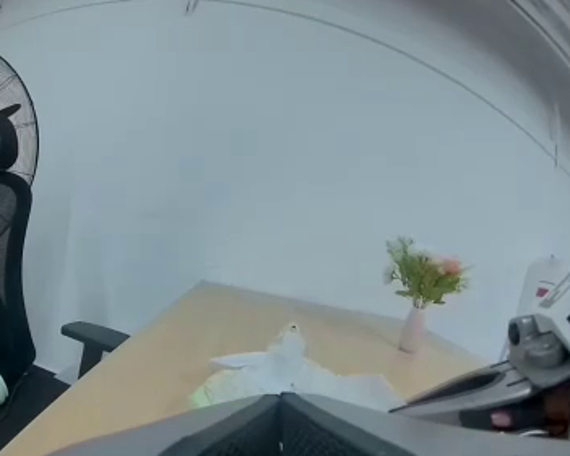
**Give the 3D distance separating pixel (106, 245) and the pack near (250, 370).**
About 100.7 cm.

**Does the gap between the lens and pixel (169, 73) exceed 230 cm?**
No.

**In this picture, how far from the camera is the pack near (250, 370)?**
About 20.6 cm.

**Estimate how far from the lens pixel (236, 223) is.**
About 97.9 cm.

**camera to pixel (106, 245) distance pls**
About 90.4 cm.

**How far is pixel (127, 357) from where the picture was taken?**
About 26.1 cm.

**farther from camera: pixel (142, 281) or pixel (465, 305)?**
Pixel (465, 305).

